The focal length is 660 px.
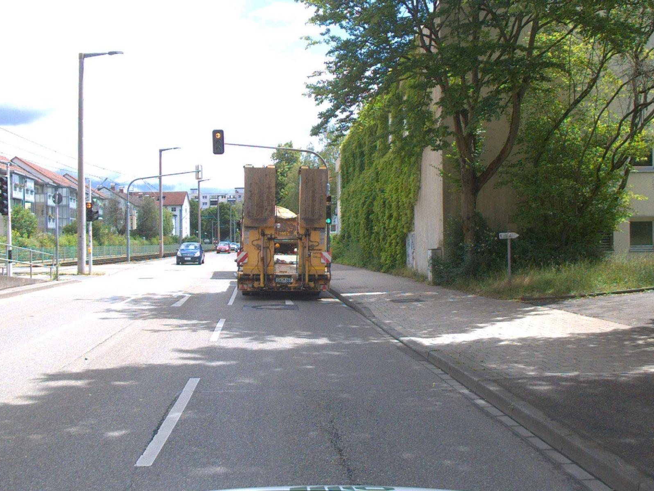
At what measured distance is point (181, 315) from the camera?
14.3 metres

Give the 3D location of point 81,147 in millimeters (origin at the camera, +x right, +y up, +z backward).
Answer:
(-11140, 4241, -29678)

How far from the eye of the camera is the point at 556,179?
21.1 m

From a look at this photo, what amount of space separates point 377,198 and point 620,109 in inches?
543

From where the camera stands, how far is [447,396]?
6899mm

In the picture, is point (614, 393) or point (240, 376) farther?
point (240, 376)

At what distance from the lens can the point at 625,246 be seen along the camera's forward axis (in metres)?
21.3

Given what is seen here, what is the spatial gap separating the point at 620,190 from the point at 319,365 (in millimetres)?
13397

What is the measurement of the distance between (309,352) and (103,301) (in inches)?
371

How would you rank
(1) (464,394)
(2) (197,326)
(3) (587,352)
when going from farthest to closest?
(2) (197,326), (3) (587,352), (1) (464,394)

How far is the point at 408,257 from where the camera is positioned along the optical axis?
2740 cm

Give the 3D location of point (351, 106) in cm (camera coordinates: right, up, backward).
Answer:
(70, 382, -1906)

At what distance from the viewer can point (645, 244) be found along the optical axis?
21572mm

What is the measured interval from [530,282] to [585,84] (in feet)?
27.5

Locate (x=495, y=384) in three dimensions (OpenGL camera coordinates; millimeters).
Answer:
(1723, -1355, -6805)

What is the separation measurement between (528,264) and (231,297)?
8488 millimetres

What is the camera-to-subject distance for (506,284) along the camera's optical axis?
16.4m

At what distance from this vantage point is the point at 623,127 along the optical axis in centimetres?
1986

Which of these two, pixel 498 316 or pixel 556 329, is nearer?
pixel 556 329

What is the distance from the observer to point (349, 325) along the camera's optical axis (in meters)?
12.8

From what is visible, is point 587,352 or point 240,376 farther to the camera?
point 587,352

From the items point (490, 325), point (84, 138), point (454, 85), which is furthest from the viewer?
point (84, 138)

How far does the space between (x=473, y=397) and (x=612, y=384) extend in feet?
4.45
